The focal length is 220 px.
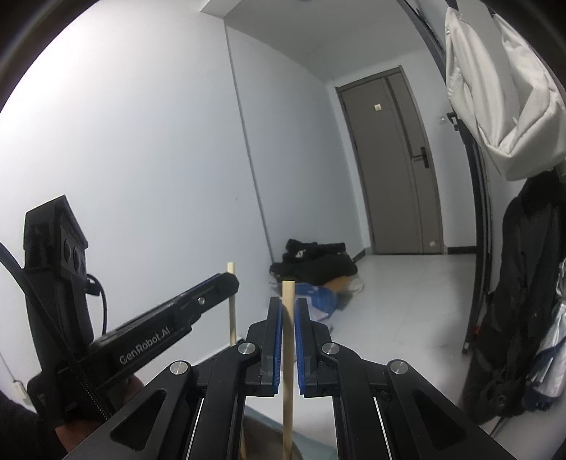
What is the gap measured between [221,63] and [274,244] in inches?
52.60

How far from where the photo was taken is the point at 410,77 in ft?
5.206

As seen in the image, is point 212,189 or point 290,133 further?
point 290,133

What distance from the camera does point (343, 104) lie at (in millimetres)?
2211

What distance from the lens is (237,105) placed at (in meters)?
1.276

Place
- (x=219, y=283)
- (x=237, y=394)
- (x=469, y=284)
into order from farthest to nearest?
(x=469, y=284) → (x=219, y=283) → (x=237, y=394)

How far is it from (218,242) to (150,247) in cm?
37.0

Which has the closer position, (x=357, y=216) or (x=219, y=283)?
(x=219, y=283)

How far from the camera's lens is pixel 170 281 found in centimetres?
92.3

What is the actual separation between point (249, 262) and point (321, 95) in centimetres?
194.8

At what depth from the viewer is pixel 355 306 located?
139.2cm

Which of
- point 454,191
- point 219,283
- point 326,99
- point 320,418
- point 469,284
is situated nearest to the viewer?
point 219,283

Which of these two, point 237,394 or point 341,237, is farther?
point 341,237

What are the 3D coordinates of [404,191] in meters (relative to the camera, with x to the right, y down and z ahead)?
(1.254, -0.424, 2.027)

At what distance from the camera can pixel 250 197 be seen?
4.321 ft

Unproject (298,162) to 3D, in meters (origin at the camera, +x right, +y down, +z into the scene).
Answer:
(0.119, -0.533, 1.685)

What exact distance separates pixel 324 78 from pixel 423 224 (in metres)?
2.010

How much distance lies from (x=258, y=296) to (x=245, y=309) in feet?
0.394

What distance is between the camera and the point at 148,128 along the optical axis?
86.3cm

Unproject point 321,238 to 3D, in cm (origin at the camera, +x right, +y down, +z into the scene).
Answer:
(32.4, 6.6, 183.5)

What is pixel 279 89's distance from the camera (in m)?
1.595

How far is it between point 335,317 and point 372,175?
63.61 inches

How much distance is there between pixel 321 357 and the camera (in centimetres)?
7.1
